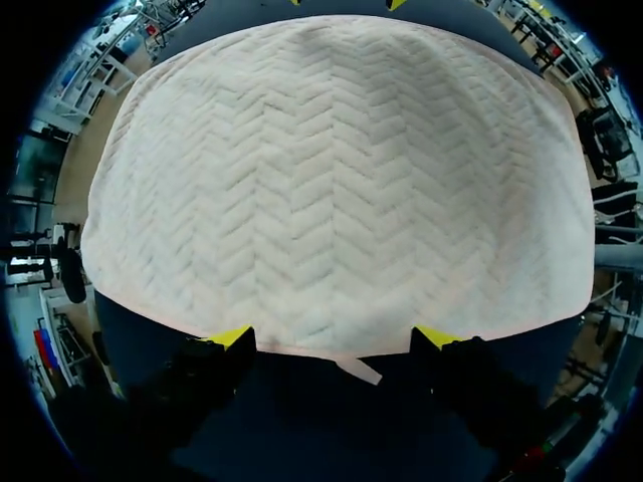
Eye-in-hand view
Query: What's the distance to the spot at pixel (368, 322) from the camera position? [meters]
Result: Maybe 0.130 meters.
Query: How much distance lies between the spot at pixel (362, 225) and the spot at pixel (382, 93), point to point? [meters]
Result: Around 0.107 meters.
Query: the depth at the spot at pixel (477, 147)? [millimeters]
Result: The camera is 127 millimeters from the spot at pixel (477, 147).
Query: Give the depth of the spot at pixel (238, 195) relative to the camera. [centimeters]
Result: 13.2 centimeters, roughly.
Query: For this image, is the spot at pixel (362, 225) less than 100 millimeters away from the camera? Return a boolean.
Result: false
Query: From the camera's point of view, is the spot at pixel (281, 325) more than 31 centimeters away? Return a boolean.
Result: false
